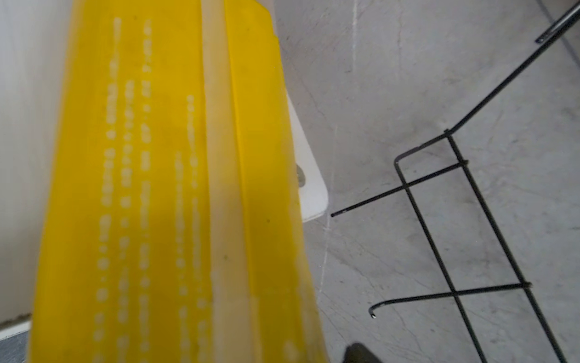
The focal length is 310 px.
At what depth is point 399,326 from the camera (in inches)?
11.64

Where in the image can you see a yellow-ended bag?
[165,190]

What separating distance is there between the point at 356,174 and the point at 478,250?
9.7 centimetres

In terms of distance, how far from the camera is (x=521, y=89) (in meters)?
0.216

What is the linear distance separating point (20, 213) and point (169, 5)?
69 millimetres

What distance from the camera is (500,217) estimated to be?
0.236 metres

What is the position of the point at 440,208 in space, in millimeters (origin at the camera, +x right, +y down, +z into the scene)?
(103, 18, 256)

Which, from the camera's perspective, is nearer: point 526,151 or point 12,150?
point 12,150

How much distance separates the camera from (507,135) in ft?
0.739

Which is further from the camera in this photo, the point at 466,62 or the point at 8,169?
the point at 466,62

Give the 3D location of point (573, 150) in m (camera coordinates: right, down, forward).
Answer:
(0.149, -0.016, 0.211)

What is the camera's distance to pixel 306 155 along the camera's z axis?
152 millimetres

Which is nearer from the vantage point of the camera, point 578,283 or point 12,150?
point 12,150

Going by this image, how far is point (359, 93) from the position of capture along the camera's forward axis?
27.8cm

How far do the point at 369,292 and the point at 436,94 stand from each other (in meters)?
0.168

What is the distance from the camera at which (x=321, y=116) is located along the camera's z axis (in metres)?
0.306

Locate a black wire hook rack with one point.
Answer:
(461, 238)

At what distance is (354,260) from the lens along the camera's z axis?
313mm

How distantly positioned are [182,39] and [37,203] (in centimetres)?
5.9
